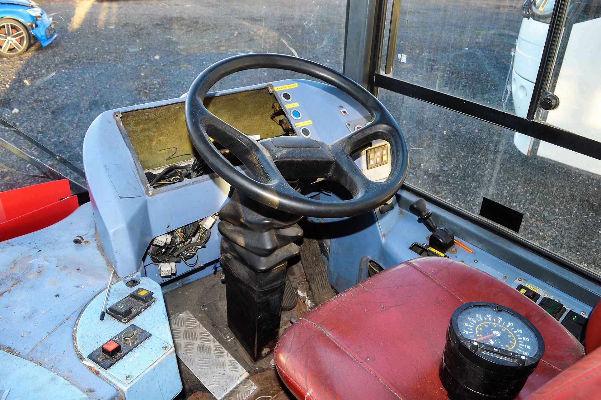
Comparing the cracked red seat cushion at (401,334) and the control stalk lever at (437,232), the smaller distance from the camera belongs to the cracked red seat cushion.
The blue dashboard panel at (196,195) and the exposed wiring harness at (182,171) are 0.13m apart.
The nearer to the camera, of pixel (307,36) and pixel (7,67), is pixel (7,67).
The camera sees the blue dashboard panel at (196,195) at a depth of 1.31m.
